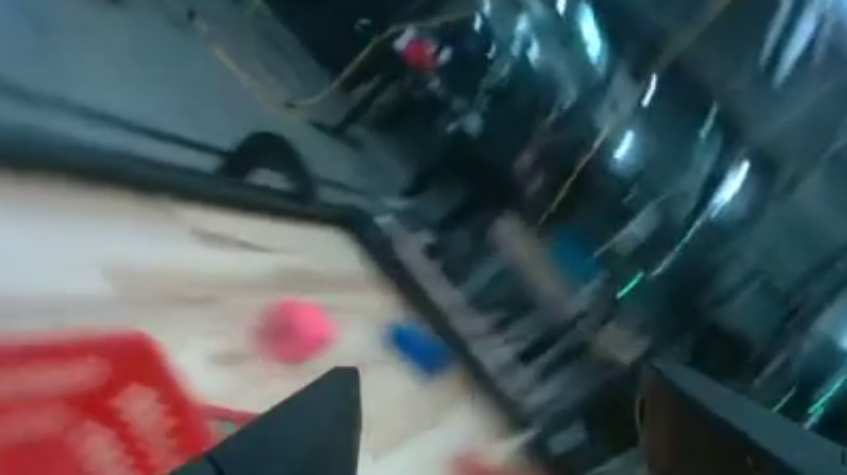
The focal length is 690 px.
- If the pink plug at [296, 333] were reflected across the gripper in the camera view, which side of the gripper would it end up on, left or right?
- right
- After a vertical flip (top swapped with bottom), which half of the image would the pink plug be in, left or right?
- left
